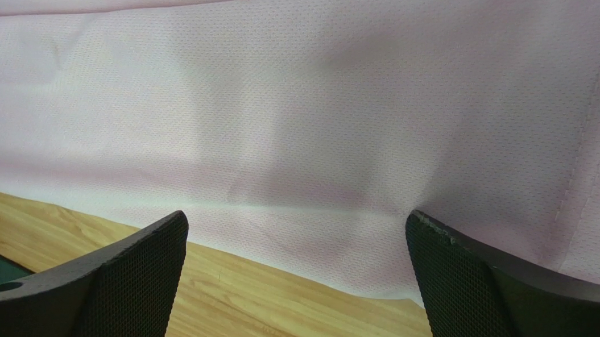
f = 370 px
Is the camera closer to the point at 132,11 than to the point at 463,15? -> No.
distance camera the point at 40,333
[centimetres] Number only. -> 6.5
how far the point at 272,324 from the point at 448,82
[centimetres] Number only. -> 16.5
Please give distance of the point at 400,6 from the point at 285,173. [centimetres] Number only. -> 8.0
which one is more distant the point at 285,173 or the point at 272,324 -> point at 272,324
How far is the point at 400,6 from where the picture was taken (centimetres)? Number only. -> 12.0
